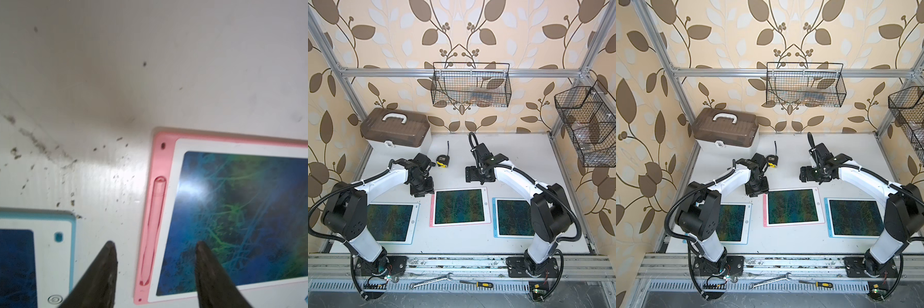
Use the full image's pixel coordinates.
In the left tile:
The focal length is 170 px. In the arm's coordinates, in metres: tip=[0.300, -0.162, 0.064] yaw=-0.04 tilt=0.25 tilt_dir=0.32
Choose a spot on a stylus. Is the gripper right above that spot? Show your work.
Stylus: pixel (155, 226)
Going straight down, the gripper lands at: (141, 192)
Gap right in the image ~ 0.011 m
Gap up in the image ~ -0.036 m
Image right, in the arm's axes = (cos(yaw), sin(yaw)) = (cos(-0.04), sin(-0.04)) = (0.999, -0.040)
Image up, in the arm's axes = (-sin(yaw), cos(yaw)) = (0.040, 0.999)
Move = gap right * image right + gap up * image up = 0.011 * (0.999, -0.040) + (-0.036) * (0.040, 0.999) = (0.010, -0.036) m
New position = tip + move = (0.300, -0.162) + (0.010, -0.036) = (0.310, -0.198) m
Length of the move = sqrt(0.010**2 + (-0.036)**2) = 0.037 m
Lined up (within 0.02 m)? 0.037 >= 0.02, so no
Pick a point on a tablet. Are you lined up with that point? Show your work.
Tablet: pixel (257, 149)
Going straight down, the gripper lands at: (141, 192)
Gap right in the image ~ 0.097 m
Gap up in the image ~ 0.031 m
Image right, in the arm's axes = (cos(yaw), sin(yaw)) = (cos(-0.04), sin(-0.04)) = (0.999, -0.040)
Image up, in the arm's axes = (-sin(yaw), cos(yaw)) = (0.040, 0.999)
Move = gap right * image right + gap up * image up = 0.097 * (0.999, -0.040) + 0.031 * (0.040, 0.999) = (0.098, 0.027) m
New position = tip + move = (0.300, -0.162) + (0.098, 0.027) = (0.398, -0.135) m
Length of the move = sqrt(0.098**2 + 0.027**2) = 0.102 m
Lined up (within 0.02 m)? 0.102 >= 0.02, so no
